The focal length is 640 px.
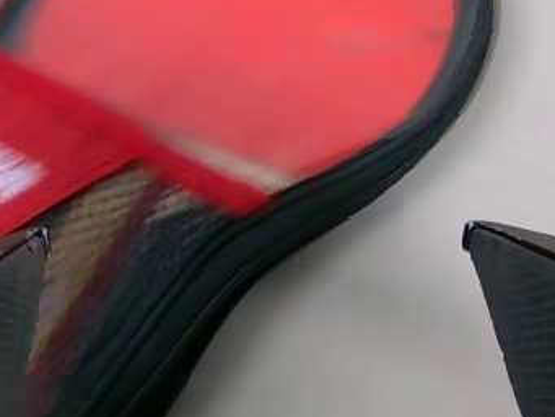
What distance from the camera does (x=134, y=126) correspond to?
17.8 centimetres

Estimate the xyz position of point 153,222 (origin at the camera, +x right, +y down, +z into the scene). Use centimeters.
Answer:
(-3.2, 0.4, 16.2)

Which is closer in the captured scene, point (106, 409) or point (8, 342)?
point (8, 342)

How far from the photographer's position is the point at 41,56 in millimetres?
194

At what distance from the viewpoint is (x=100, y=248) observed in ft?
0.525

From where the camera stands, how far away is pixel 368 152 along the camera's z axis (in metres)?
0.171

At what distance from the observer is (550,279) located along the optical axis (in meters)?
0.086

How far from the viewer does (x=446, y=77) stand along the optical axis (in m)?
0.183

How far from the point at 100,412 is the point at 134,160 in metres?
0.066

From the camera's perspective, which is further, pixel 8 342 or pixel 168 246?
pixel 168 246

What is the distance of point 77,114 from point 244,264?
0.067 m

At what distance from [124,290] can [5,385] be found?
75 millimetres

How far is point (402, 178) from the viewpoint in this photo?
18.7 centimetres

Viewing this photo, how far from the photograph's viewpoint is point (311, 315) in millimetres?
175

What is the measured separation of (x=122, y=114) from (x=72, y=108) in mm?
16

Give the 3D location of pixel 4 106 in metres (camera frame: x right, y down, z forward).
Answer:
(-0.083, -0.031, 0.185)

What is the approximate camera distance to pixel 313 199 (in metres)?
0.167

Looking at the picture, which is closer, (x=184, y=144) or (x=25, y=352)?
(x=25, y=352)

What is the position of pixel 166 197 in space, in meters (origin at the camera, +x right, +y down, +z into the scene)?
(-0.029, -0.003, 0.164)

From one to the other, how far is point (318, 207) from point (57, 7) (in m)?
0.111

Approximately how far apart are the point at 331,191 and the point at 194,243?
38mm
